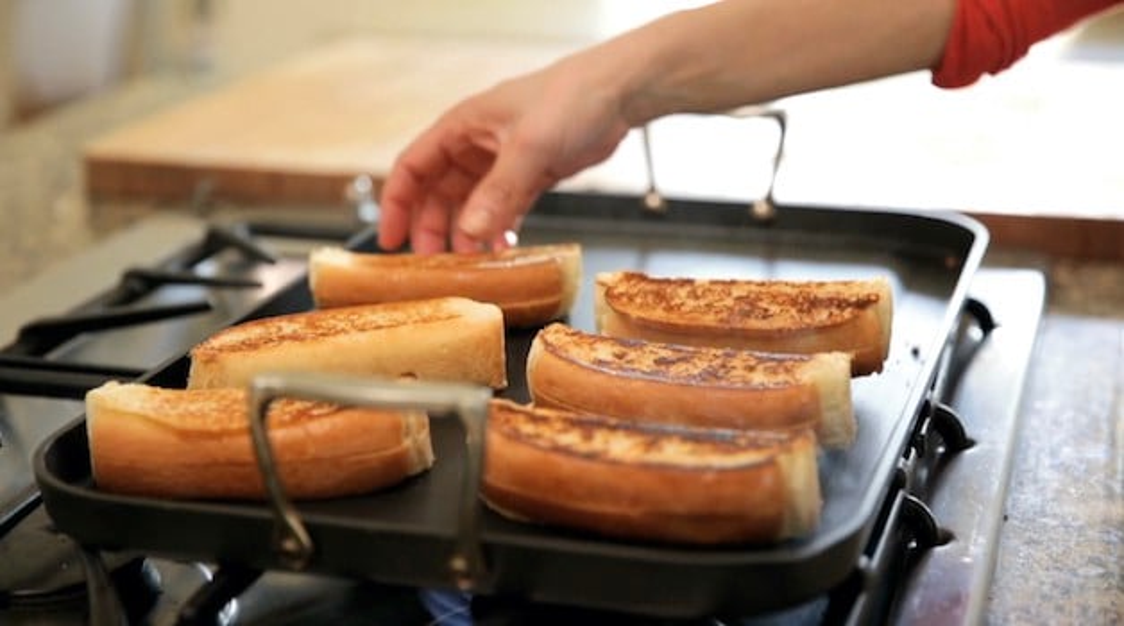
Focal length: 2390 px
How wide should I open the fingers to get around the toasted bread slice at (226, 455)? Give it in cm. Format: JSON
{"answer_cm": 4.5}
How wide should I open the fingers to get around the chrome griddle handle at (378, 397)? Give it in cm. Format: JSON
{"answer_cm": 8.7}
Measure the toasted bread slice at (226, 455) for me, longest side. Give it in cm. Format: JSON
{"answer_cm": 14.1}
